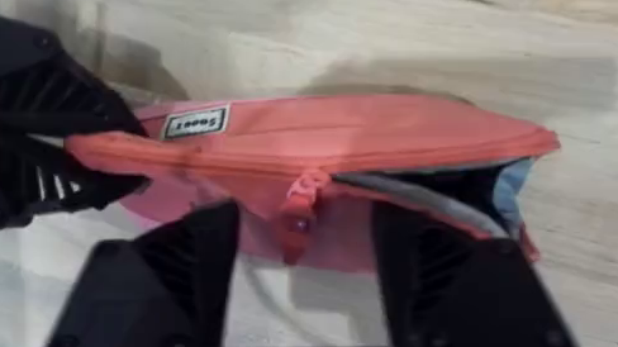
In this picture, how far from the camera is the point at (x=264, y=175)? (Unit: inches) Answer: 8.2 in
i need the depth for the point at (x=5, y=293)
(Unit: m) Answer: 0.319 m
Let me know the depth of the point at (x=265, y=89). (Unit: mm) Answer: 279 mm
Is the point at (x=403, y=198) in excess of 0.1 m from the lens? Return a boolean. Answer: true
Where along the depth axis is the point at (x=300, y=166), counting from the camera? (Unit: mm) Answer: 207 mm
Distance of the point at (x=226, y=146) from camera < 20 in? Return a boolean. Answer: true
